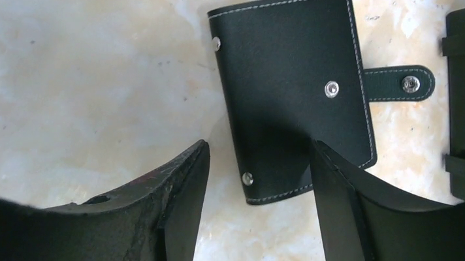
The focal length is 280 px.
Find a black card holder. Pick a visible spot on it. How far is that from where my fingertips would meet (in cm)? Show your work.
Where the fingertips would meet: pixel (261, 146), depth: about 14.9 cm
Black card holder: pixel (286, 42), depth: about 14.2 cm
Forward = object depth - fingertip depth = 14.2 - 14.9 = -0.7 cm
Right of the fingertips: about 1.3 cm
Down from the fingertips: about -5.3 cm
Distance = sqrt(forward^2 + right^2 + down^2) = sqrt((-0.7)^2 + 1.3^2 + (-5.3)^2) = 5.5 cm
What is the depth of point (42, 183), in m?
0.129
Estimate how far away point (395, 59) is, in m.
0.198
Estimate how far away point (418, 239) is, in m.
0.050
